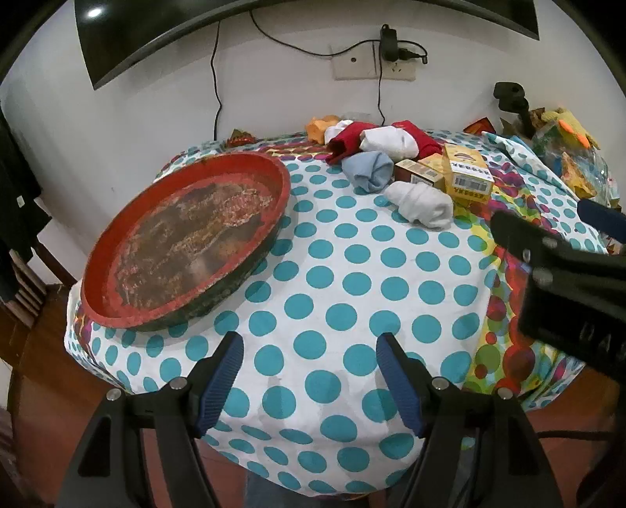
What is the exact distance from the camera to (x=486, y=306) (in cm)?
14.8

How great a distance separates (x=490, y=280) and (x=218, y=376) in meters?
0.204

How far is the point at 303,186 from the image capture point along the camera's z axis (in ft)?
1.030

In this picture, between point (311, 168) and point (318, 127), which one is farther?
point (318, 127)

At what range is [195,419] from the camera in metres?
0.059

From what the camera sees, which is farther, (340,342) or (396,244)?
(396,244)

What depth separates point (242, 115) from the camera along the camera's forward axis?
0.440 meters

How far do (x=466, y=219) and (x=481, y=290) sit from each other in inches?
4.36

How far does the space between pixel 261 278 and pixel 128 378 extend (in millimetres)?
177

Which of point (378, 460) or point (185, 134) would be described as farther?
point (185, 134)

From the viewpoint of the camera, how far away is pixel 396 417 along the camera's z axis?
128 millimetres

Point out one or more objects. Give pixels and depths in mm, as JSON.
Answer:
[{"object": "worn red round tray", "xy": [117, 250], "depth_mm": 304}, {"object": "blue-grey sock", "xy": [369, 170], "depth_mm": 259}, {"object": "white rolled sock", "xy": [421, 203], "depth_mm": 217}, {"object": "dotted tablecloth", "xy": [321, 274], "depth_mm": 215}]

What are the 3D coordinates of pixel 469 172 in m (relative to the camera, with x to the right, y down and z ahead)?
(0.164, -0.100, 0.191)

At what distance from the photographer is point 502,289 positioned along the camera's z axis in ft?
0.555

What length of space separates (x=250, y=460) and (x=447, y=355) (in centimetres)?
18.9

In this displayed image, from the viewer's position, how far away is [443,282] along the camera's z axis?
0.187m

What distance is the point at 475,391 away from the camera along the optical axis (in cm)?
12.6

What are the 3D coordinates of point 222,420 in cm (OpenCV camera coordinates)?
(-6.6, 11.5, 14.9)
